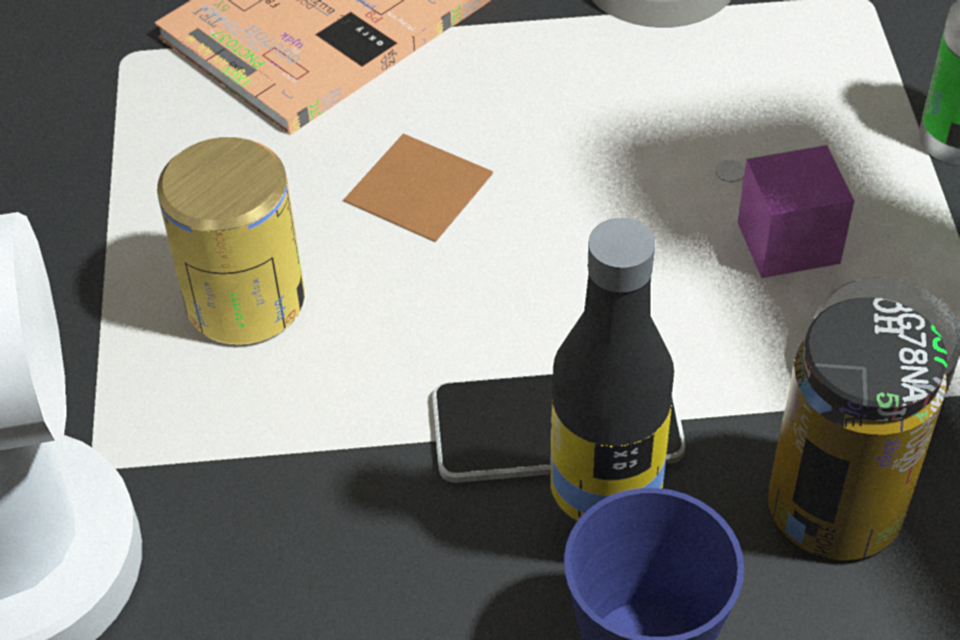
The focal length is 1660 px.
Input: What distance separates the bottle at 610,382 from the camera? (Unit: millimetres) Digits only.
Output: 788
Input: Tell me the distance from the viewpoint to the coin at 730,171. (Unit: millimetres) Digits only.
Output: 1089
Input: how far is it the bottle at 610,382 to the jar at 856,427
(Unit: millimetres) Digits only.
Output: 125
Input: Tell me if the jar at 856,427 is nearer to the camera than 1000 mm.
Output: yes
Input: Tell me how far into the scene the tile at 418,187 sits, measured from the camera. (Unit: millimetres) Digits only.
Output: 1086
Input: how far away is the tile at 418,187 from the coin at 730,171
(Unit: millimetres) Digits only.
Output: 205
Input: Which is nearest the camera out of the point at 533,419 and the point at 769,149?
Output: point at 533,419
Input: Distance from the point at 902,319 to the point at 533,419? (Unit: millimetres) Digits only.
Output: 230
